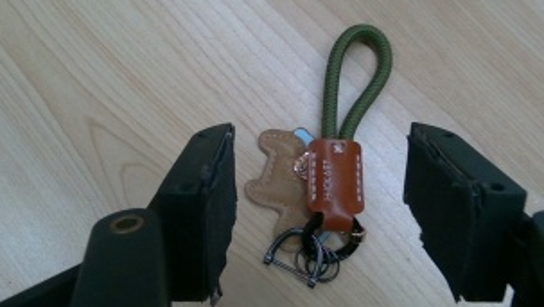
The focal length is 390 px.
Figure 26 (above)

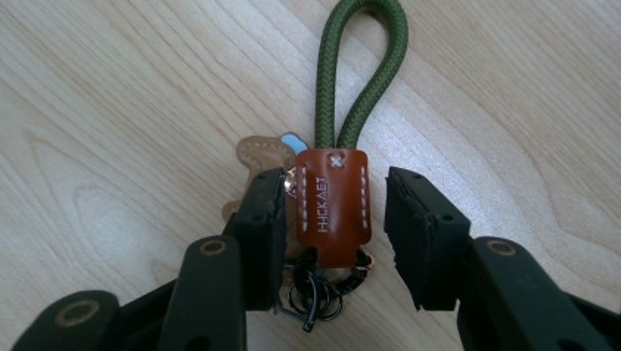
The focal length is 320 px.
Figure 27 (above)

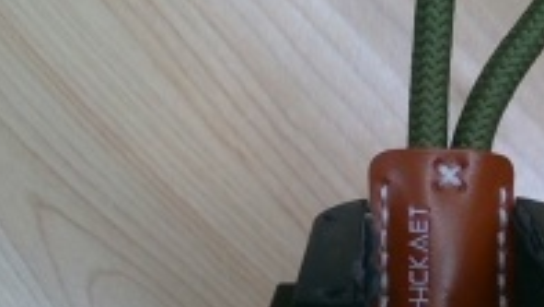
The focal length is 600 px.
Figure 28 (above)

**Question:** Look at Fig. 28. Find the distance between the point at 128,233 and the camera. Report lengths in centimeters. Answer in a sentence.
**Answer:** From the lens, the point at 128,233 is about 19.4 cm away.

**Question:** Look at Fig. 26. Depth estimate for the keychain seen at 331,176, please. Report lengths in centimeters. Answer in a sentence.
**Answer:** The keychain seen at 331,176 has a depth from the camera of 17.0 cm.

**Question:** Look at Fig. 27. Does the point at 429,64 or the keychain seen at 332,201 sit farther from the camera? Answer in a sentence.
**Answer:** In terms of distance to the camera, between the point at 429,64 and the keychain seen at 332,201 the larger belongs to the point at 429,64.

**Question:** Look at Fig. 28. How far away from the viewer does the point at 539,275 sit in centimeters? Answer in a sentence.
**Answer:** The point at 539,275 appears at a camera distance of 7.7 cm.

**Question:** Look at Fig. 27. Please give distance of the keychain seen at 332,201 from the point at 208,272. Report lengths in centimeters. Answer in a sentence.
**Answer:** Measured point to point, the keychain seen at 332,201 and the point at 208,272 are 5.4 cm apart.

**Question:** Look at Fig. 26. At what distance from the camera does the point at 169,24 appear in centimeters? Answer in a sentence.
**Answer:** The estimated depth of the point at 169,24 from the camera is 20.6 cm.

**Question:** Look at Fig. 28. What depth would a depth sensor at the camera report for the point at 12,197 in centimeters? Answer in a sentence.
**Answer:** Measured from the camera, the point at 12,197 is 20.4 cm away.

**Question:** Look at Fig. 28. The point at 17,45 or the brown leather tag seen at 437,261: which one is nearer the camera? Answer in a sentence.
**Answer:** Measured from the camera, the closer of the point at 17,45 and the brown leather tag seen at 437,261 is the brown leather tag seen at 437,261.

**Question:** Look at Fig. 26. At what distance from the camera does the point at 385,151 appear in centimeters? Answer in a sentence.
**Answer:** The point at 385,151 sits 19.0 cm from the camera.

